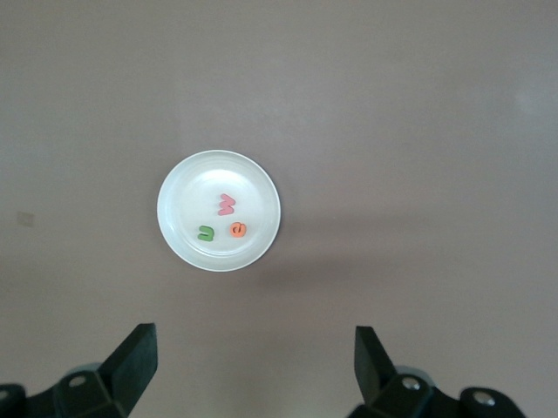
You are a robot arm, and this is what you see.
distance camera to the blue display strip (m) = Not in this picture.
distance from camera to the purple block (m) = Not found.
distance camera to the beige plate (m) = 0.560
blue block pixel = Not in frame.
